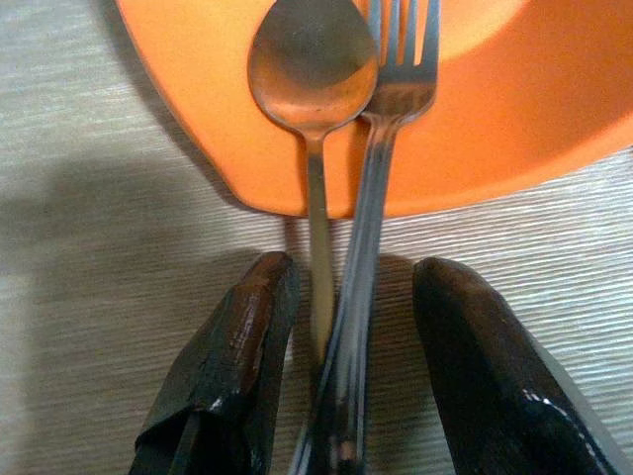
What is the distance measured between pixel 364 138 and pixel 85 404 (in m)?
0.104

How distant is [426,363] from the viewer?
0.317ft

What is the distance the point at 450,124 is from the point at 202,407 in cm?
10.0

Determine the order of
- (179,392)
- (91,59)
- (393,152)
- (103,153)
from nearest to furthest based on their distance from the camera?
(179,392) → (393,152) → (103,153) → (91,59)

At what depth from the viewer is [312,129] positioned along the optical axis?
11.7 centimetres

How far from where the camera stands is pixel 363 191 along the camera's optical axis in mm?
105

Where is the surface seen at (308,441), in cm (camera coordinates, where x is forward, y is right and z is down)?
(8.0, -0.2, 4.0)

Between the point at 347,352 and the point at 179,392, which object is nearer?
the point at 179,392

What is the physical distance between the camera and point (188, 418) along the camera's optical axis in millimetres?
59

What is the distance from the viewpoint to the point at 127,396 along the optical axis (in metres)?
0.102

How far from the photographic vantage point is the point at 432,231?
0.381 feet

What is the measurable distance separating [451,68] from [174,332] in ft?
0.380

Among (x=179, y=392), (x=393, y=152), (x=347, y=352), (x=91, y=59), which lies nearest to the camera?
(x=179, y=392)

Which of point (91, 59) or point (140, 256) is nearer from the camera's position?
point (140, 256)

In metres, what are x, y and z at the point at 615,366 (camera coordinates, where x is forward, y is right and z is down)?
(0.097, 0.072, 0.031)

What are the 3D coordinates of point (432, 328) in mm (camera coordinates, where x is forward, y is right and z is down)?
(86, 24, 19)

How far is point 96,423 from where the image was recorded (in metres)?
0.100

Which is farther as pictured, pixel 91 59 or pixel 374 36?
pixel 91 59

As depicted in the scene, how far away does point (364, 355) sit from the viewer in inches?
3.45

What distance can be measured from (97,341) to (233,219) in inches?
1.99

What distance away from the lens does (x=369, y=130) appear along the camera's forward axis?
0.119 metres

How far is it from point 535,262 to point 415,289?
0.133 feet

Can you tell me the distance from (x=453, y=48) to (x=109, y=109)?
12.5 centimetres
